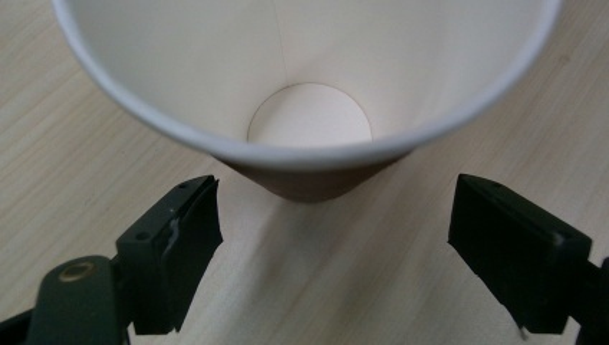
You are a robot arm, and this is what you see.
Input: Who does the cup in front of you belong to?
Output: I can't tell who owns the cup from this photo.
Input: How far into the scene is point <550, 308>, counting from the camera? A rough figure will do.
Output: 6 cm
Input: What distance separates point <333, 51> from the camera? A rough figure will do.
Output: 13 cm
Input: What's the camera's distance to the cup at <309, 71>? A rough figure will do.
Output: 15 cm
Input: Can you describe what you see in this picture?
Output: An empty cup with a white interior and a brownish outside is seen from above over a light wood-grain surface, with two black gripper jaws open at the lower left and right.
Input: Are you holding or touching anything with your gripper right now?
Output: No, my gripper's jaws are open and not holding anything.
